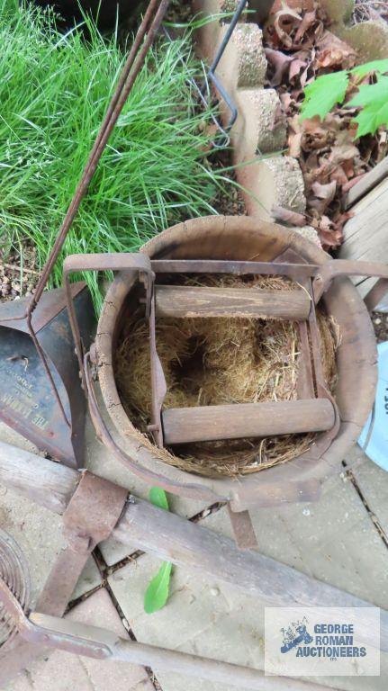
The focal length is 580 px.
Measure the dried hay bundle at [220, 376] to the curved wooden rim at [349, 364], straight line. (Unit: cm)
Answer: 16.9 cm
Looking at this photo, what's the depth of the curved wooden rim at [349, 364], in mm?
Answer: 527 mm
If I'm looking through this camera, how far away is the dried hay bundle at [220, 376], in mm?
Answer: 652 mm
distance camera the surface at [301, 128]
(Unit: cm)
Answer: 70.2 cm
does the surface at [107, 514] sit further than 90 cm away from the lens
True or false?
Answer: False
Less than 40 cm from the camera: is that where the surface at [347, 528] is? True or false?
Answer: False
